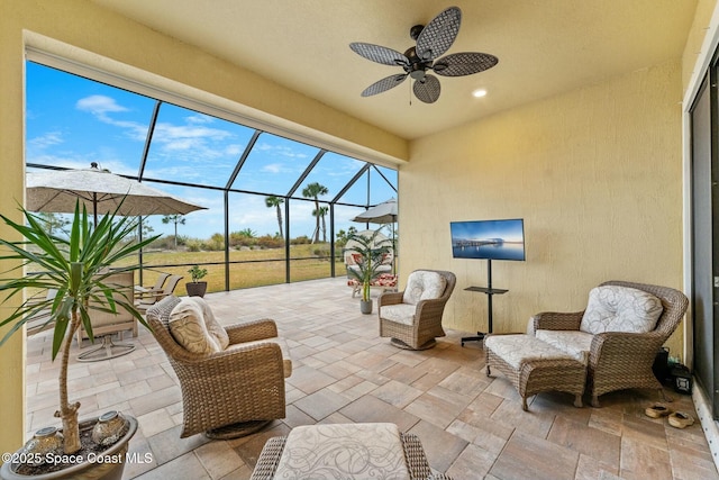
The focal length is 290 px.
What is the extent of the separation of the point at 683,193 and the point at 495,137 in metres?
1.92

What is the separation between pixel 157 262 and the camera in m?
6.57

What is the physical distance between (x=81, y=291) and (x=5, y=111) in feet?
4.51

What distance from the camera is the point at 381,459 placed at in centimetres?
111

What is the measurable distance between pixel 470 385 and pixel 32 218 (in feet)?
10.4

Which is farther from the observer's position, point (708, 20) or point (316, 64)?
point (316, 64)

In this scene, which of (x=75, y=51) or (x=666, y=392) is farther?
(x=666, y=392)

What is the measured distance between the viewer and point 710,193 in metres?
2.10

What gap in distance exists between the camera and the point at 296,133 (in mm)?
3650

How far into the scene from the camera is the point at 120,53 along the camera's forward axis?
2.19 meters

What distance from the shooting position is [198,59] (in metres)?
2.60

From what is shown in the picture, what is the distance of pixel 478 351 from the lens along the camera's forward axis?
3.47m

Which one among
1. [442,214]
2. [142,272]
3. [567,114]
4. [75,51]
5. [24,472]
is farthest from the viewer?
[142,272]

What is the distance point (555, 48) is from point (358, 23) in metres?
1.74

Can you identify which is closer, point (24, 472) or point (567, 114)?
point (24, 472)

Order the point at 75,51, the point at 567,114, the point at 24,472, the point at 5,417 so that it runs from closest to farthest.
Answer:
the point at 24,472
the point at 5,417
the point at 75,51
the point at 567,114

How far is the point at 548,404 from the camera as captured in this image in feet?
7.72

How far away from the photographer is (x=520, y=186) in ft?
12.2

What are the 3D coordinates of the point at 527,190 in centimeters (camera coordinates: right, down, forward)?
(210, -62, 367)

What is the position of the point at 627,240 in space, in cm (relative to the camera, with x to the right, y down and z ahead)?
(275, 0, 302)

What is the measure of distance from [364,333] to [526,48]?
3664 millimetres

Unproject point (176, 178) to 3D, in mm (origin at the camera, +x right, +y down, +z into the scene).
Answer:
(-3880, -1313, 6246)

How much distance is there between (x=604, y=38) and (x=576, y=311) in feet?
8.65
